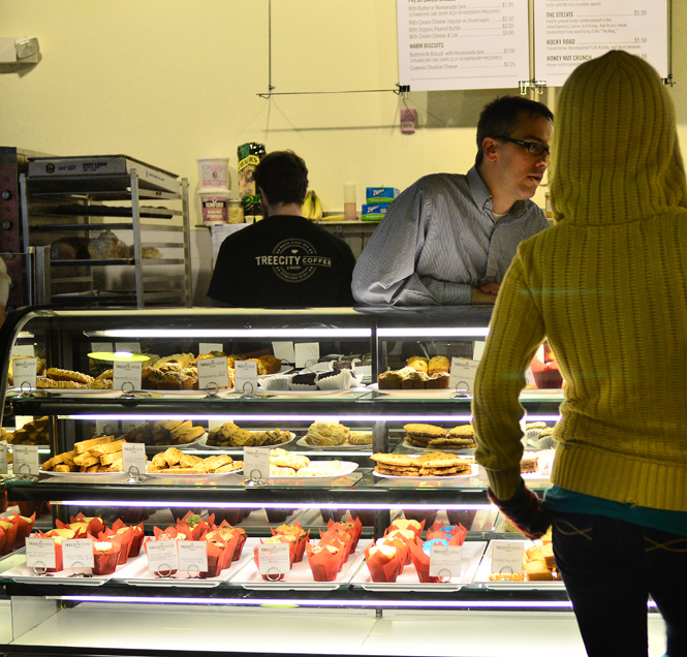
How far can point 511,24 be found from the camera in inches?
208

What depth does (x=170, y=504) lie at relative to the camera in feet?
8.49

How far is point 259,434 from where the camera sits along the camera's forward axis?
2.67 metres

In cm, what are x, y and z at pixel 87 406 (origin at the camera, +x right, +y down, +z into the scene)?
(-90, 27, 263)

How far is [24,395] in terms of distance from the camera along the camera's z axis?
8.72ft

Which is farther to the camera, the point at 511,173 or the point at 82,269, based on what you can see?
the point at 82,269

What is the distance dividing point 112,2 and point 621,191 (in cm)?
553

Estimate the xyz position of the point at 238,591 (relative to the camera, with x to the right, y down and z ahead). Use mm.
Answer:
(-349, 872, 2494)

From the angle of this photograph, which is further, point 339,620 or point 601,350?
point 339,620

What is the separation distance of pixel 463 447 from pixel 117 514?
1382 millimetres

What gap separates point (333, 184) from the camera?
5711 mm

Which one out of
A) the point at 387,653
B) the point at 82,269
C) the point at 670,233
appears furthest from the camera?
the point at 82,269

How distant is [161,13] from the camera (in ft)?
19.1

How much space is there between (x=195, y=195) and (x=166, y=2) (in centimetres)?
150

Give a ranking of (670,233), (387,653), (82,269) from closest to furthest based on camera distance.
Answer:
(670,233)
(387,653)
(82,269)

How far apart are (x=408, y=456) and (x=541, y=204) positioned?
3.47m

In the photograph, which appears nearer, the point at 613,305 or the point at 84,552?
the point at 613,305

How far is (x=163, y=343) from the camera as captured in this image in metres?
2.62

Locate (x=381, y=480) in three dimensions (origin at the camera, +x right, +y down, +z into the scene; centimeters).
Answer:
(13, 51, 251)

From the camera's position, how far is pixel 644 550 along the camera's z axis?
1.38 m

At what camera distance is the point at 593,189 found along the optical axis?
4.69ft

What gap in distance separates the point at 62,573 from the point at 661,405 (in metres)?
2.11

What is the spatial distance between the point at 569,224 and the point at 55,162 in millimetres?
4054
